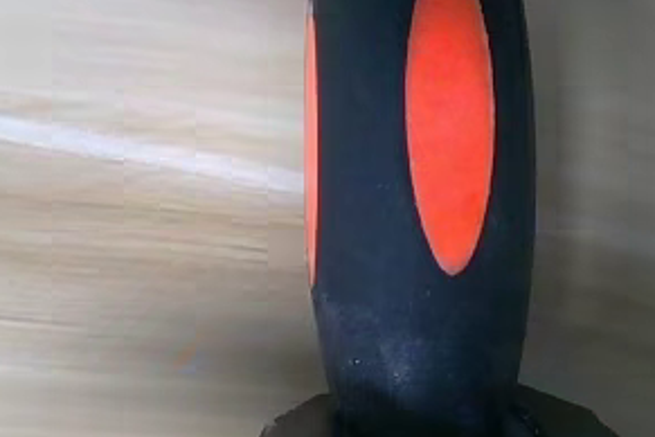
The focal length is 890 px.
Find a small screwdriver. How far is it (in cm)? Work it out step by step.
Position in the image: (424, 136)
Opposite edges: (325, 366), (516, 366)
Apparent size = 516 - 325 = 191 px
True size ≈ 1.9 cm
Distance = focal length × true size / apparent size = 890 × 1.9 / 191 = 8.9 cm
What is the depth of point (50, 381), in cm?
11.3
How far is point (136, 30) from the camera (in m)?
0.118
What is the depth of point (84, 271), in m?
0.115
